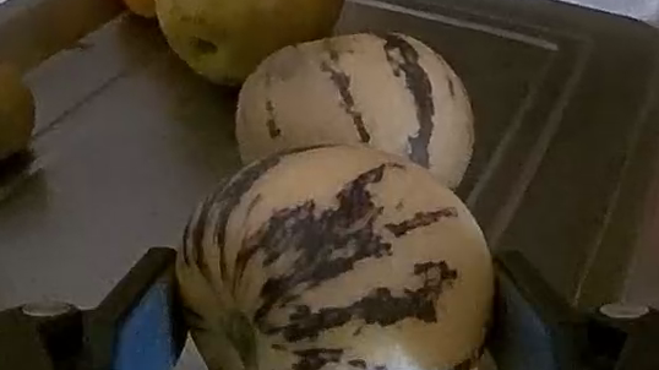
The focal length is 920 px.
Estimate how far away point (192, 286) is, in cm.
12.8
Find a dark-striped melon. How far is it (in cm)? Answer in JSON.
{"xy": [337, 321], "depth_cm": 11.5}
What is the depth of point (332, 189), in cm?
12.4
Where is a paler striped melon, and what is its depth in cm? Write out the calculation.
Location: (353, 108)
Edges: (240, 89), (473, 117)
Apparent size = sqrt((473 - 240)^2 + (117 - 89)^2) = 235 px
Physical size ≈ 4.9 cm
Depth = focal length * physical size / apparent size = 920 * 4.9 / 235 = 19.2 cm
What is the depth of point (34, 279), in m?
0.190
